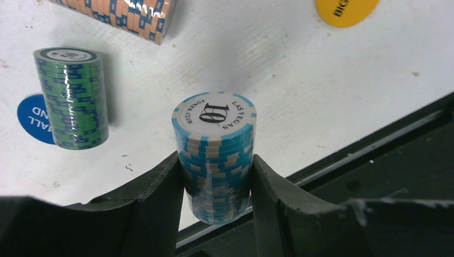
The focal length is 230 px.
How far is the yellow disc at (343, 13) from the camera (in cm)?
17.5
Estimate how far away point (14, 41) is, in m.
0.171
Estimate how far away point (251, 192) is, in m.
0.128
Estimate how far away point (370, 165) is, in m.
0.249
